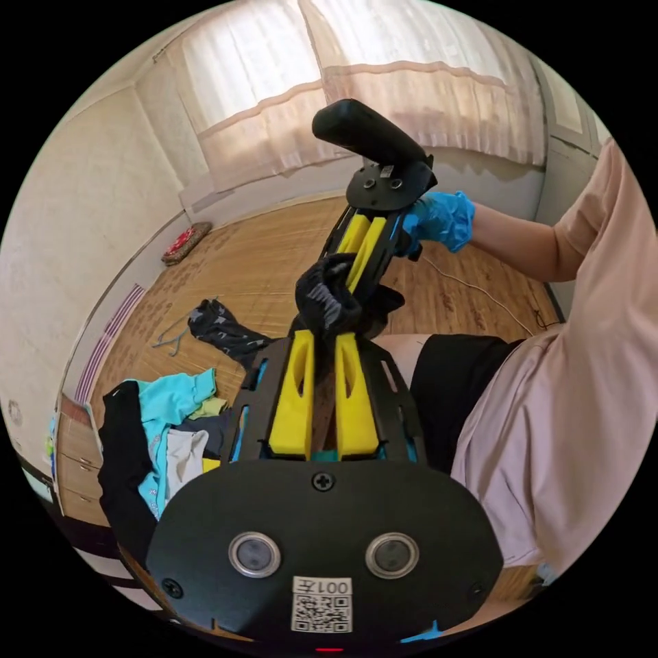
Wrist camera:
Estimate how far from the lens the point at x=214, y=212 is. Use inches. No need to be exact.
57 inches.
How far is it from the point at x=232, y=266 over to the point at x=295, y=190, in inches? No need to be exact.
32 inches.
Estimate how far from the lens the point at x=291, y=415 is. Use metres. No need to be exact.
0.07 metres.
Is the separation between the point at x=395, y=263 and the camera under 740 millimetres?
No.
